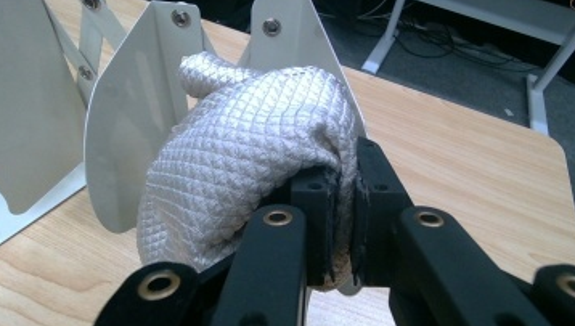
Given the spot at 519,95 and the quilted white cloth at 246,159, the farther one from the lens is the spot at 519,95.
